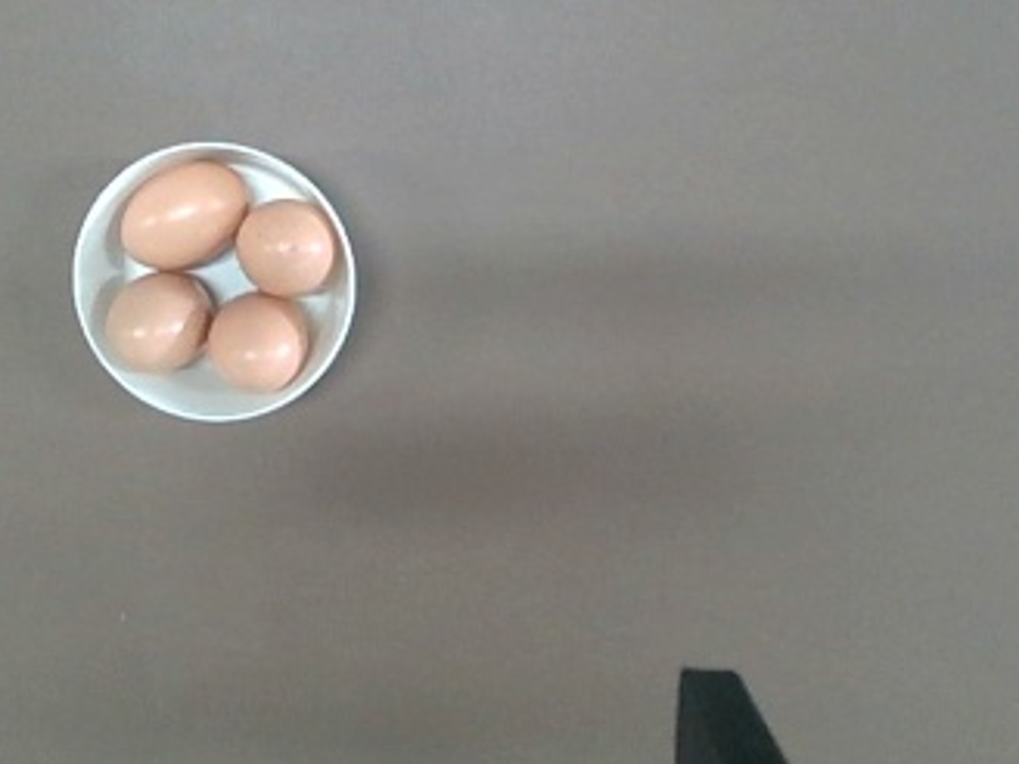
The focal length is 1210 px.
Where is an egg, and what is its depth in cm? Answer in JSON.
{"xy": [181, 218], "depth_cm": 50.8}
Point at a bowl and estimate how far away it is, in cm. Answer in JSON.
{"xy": [191, 392], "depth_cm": 52.0}
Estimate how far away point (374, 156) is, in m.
0.54
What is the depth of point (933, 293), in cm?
54.7
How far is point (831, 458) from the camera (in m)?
0.56
